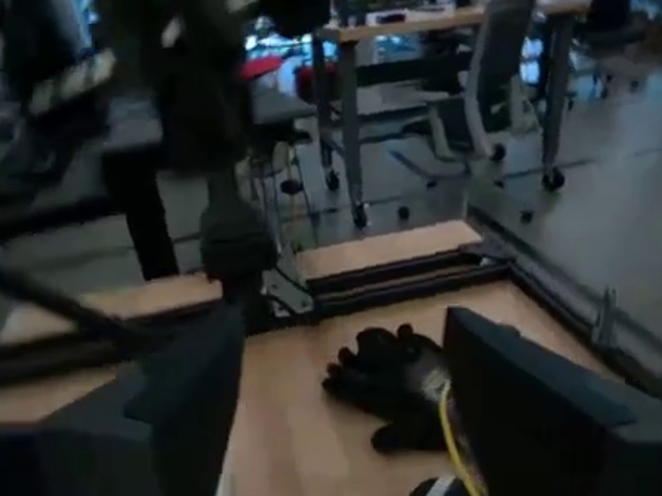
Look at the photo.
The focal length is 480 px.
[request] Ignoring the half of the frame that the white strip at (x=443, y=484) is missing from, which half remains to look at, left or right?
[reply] right
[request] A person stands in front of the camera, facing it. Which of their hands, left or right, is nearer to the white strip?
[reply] left
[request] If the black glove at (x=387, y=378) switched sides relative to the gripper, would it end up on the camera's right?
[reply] no
